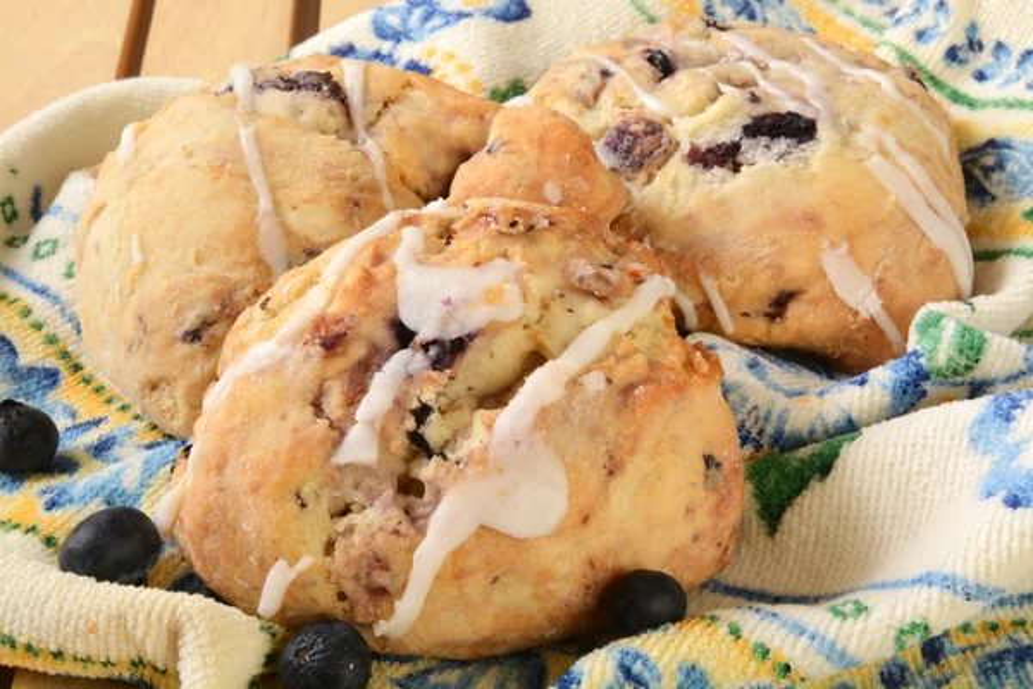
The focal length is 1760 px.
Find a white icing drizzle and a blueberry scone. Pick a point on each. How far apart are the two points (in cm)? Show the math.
White icing drizzle: at (515, 465), depth: about 24.5 cm
Blueberry scone: at (460, 433), depth: about 25.2 cm
Gap in the image plane: about 0.9 cm
Depth gap = 25.2 - 24.5 = 0.7 cm
Straight-line distance = sqrt(gap in the image plane^2 + depth gap^2) = sqrt(0.9^2 + 0.7^2) = 1.1 cm
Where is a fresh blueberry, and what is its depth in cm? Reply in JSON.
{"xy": [112, 546], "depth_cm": 25.8}
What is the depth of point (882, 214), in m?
0.32
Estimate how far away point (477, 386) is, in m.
0.26
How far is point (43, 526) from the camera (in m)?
0.27
